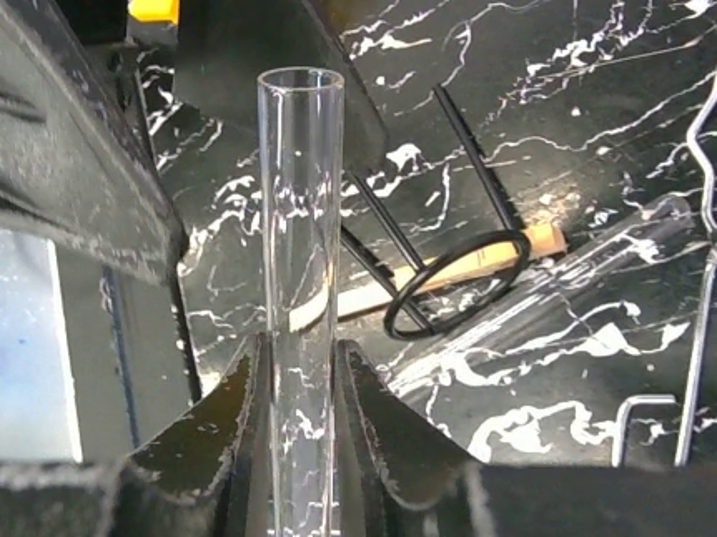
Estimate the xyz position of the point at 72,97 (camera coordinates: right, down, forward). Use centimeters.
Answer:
(-4.7, -2.8, 10.4)

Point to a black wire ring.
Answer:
(456,288)

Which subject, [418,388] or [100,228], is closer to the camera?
[100,228]

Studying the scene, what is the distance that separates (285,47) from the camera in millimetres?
180

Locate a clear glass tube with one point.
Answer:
(303,246)

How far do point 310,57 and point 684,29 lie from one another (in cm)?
24.2

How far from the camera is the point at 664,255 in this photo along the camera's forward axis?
317 mm

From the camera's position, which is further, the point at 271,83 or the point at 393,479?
the point at 271,83

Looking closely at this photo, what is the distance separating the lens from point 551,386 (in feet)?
1.086

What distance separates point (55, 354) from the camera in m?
0.524

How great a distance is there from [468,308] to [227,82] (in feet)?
0.682

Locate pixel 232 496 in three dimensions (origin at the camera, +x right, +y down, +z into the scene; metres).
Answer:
(-0.013, 0.024, 0.068)

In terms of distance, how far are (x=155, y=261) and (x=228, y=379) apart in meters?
0.024

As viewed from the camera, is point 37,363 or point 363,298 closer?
point 363,298

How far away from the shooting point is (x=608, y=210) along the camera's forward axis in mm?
334

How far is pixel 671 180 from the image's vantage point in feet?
1.059

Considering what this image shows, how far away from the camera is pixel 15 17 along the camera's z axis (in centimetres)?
10.1

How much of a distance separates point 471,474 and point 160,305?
466 mm

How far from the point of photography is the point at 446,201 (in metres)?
0.379
